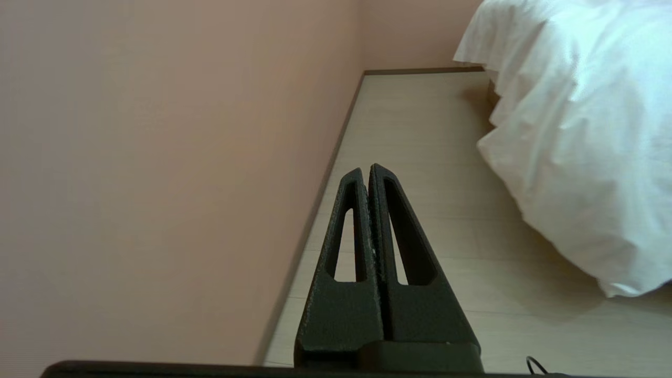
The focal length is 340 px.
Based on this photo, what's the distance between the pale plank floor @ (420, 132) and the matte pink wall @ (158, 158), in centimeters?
157 centimeters

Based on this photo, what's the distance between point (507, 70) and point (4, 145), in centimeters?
105 centimeters

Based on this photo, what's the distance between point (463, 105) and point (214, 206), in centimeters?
190 centimeters

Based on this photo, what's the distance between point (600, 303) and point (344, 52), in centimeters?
154 centimeters

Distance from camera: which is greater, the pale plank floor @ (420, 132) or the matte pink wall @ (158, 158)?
the pale plank floor

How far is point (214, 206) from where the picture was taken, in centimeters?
59 centimeters

